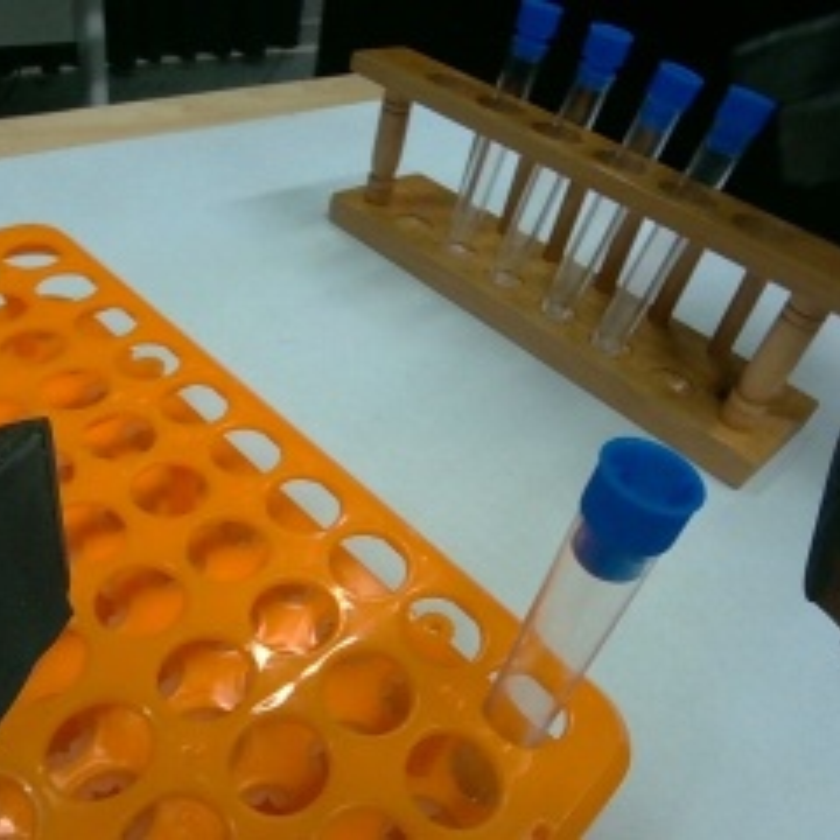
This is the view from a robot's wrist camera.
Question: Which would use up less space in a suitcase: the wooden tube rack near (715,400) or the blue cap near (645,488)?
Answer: the blue cap

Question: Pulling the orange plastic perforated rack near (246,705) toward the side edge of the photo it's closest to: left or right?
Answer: left

